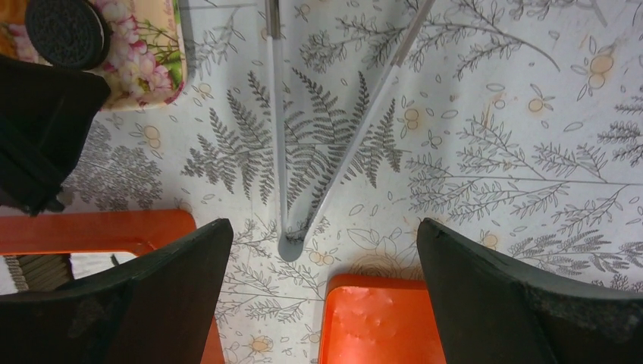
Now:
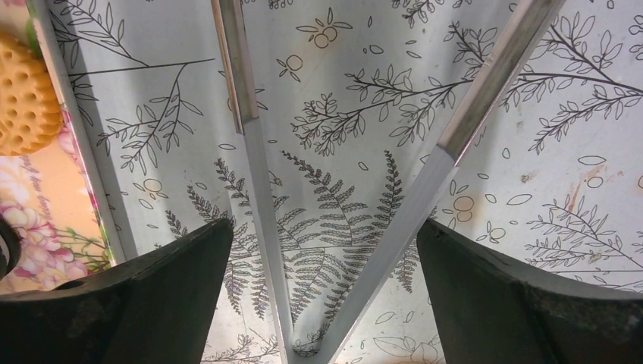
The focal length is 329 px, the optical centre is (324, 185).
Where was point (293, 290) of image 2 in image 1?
[290, 180]
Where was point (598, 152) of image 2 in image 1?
[499, 82]
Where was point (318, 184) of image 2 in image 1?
[313, 93]
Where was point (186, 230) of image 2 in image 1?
[221, 124]
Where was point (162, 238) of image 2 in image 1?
[203, 129]
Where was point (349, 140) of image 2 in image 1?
[335, 63]
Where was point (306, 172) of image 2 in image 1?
[307, 84]
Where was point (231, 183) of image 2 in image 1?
[257, 89]
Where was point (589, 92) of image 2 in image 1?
[488, 39]
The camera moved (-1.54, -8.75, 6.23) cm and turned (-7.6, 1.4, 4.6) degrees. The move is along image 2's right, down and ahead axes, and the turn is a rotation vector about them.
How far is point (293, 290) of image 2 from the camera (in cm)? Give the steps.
Same point in image 1: (290, 180)
Lens distortion: small
With the camera's turn undone = (290, 180) rotated by (7.6, -1.4, -4.6) degrees = (279, 139)
Shift in y = 139 − 290 = -151 px
Pixels from centre = 139 − 185 = -46 px
Depth = (focal length × move down − pixels from centre × move ahead) / shift = (329 × (-8.75) − (-46) × 6.23) / (-151) = (-2878.75 − (-286.58)) / (-151) = -2592.17 / (-151) = 17.2 cm
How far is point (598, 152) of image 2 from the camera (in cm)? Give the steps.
Same point in image 1: (499, 82)
Lens distortion: small
With the camera's turn undone = (499, 82) rotated by (7.6, -1.4, -4.6) degrees = (487, 19)
Shift in y = 19 − 152 = -133 px
Pixels from centre = 19 − 185 = -166 px
Depth = (focal length × move down − pixels from centre × move ahead) / shift = (329 × (-8.75) − (-166) × 6.23) / (-133) = (-2878.75 − (-1034.18)) / (-133) = -1844.57 / (-133) = 13.9 cm
